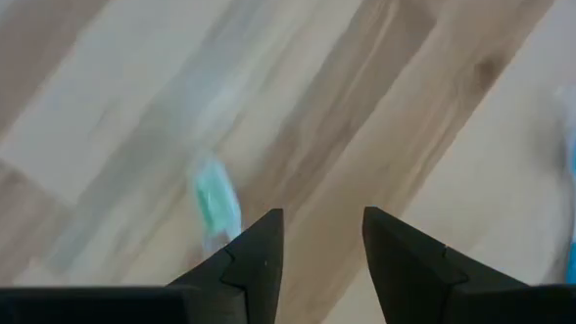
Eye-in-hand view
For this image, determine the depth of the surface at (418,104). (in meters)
Roughly 0.163 meters
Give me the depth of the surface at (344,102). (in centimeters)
Roughly 16.0 centimeters
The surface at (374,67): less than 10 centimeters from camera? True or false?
False
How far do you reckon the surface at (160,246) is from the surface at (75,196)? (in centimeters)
Roughly 4.6 centimeters
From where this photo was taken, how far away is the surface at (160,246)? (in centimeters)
Roughly 15.5 centimeters
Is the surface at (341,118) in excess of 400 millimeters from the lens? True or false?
False
